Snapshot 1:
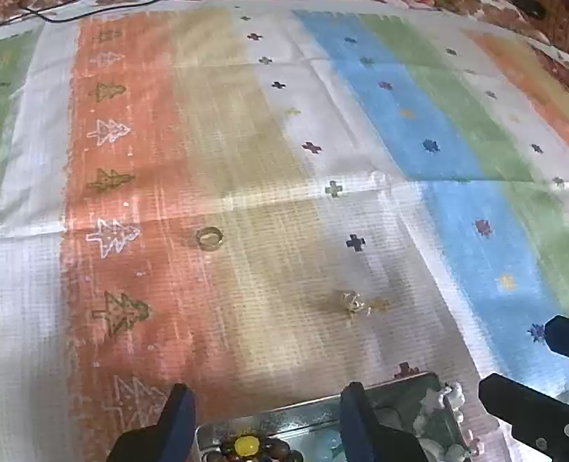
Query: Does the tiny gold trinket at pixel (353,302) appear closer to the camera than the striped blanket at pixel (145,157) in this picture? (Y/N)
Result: Y
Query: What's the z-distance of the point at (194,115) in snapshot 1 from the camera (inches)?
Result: Along the camera's viewing axis, the point at (194,115) in snapshot 1 is 17 inches out.
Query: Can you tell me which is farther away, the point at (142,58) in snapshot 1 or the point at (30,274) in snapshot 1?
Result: Comparing the point at (142,58) in snapshot 1 with the point at (30,274) in snapshot 1, the object at greater depth is the point at (142,58) in snapshot 1.
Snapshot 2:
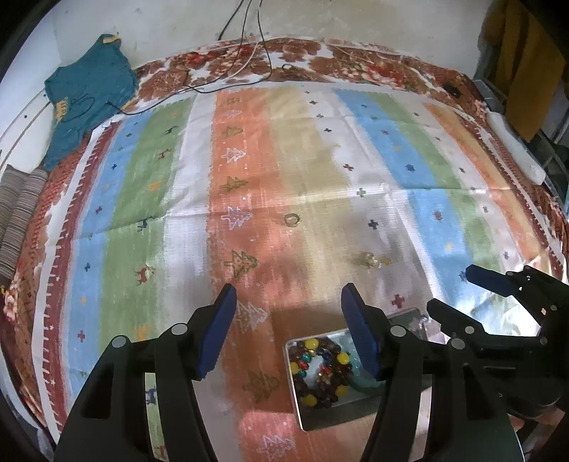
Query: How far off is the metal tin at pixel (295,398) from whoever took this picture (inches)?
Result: The depth of the metal tin at pixel (295,398) is 6 inches.
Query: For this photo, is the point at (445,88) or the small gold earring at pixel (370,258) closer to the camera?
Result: Measured from the camera, the closer of the point at (445,88) and the small gold earring at pixel (370,258) is the small gold earring at pixel (370,258).
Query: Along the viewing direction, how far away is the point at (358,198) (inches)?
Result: The distance from the camera to the point at (358,198) is 13 inches.
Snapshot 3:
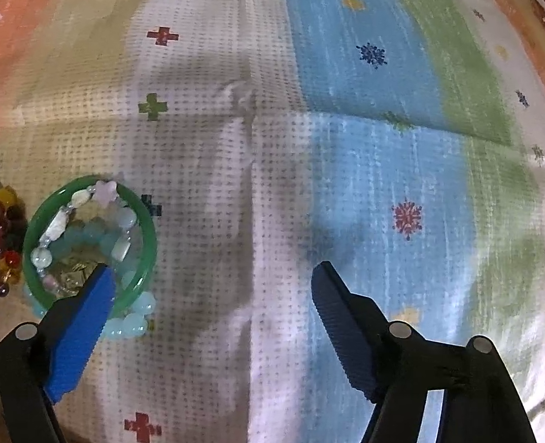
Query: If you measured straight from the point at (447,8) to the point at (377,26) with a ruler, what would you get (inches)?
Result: Going straight from the point at (447,8) to the point at (377,26) covers 5 inches.
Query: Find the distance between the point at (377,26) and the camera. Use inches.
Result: The point at (377,26) is at a depth of 8 inches.
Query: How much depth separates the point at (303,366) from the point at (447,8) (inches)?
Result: Compared with the point at (303,366), the point at (447,8) is farther from the lens by 3 inches.
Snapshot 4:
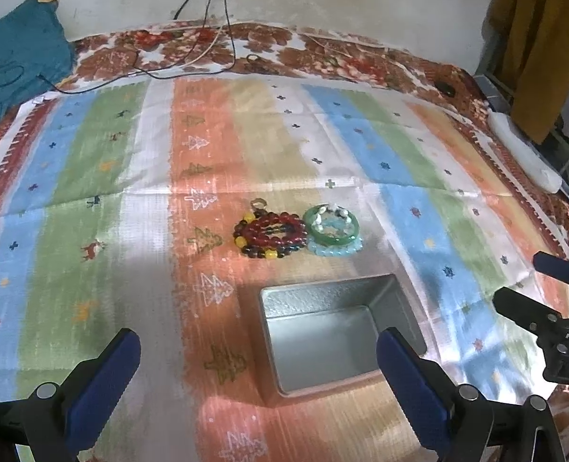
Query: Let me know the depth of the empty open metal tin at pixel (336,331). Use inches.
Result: Measured from the camera, the empty open metal tin at pixel (336,331) is 11 inches away.
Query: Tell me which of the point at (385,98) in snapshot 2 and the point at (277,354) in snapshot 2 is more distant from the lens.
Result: Given the point at (385,98) in snapshot 2 and the point at (277,354) in snapshot 2, the farther one from the lens is the point at (385,98) in snapshot 2.
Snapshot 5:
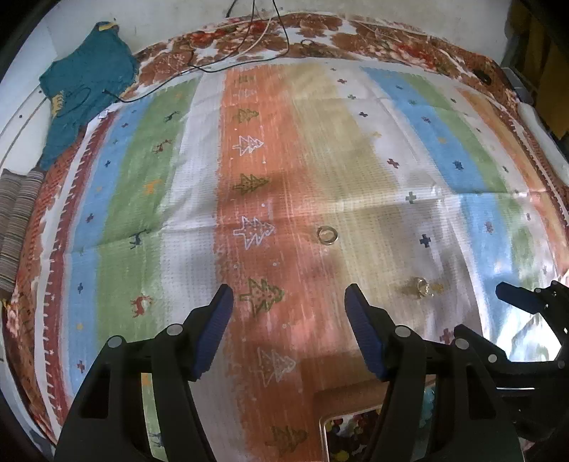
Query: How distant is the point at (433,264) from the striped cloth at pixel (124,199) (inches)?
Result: The distance of the striped cloth at pixel (124,199) from the point at (433,264) is about 16 inches.
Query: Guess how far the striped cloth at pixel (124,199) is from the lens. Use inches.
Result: Along the camera's viewing axis, the striped cloth at pixel (124,199) is 10 inches out.
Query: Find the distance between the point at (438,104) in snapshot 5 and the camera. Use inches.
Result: The depth of the point at (438,104) in snapshot 5 is 14 inches.
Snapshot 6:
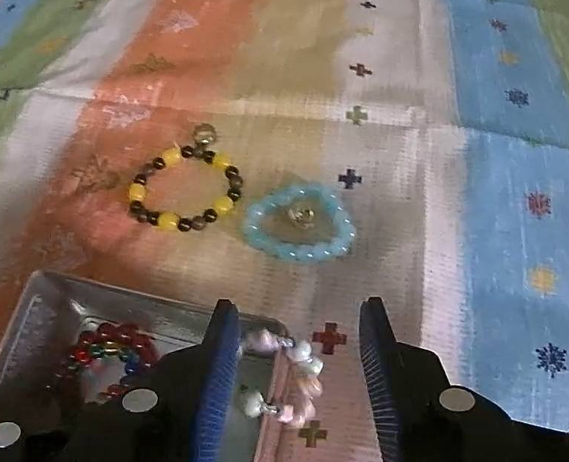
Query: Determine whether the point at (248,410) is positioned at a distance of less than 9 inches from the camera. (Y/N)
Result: Y
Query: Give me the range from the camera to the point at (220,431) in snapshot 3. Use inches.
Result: The distance between the lens and the point at (220,431) in snapshot 3 is 5 inches.
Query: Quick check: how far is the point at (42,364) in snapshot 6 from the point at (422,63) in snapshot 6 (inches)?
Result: Measured in 3D, the distance from the point at (42,364) in snapshot 6 to the point at (422,63) in snapshot 6 is 15 inches.
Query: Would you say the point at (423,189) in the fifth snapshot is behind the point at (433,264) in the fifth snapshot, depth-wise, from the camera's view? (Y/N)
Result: Y
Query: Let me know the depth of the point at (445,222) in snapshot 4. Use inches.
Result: The range from the camera to the point at (445,222) in snapshot 4 is 18 inches.
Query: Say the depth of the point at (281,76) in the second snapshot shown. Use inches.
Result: The point at (281,76) in the second snapshot shown has a depth from the camera of 21 inches.
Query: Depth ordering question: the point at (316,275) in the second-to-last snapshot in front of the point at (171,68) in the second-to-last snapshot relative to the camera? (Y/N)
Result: Y
